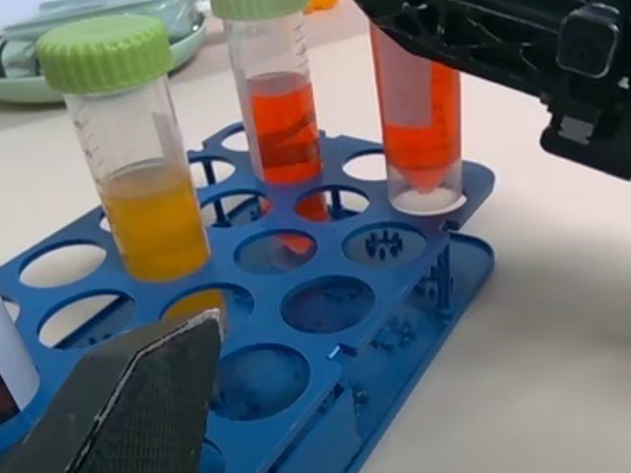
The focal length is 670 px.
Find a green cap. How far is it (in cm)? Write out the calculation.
Position in the image: (105, 53)
Edge pixels: (40, 64), (167, 43)
Apparent span = √((167 - 40)² + (64 - 43)²) = 129 px
Real span ≈ 3.2 cm
Distance = focal length × real span / apparent span = 670 × 3.2 / 129 = 16.6 cm
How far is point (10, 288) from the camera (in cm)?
21.4
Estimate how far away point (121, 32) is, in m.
0.179
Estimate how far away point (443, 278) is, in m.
0.237
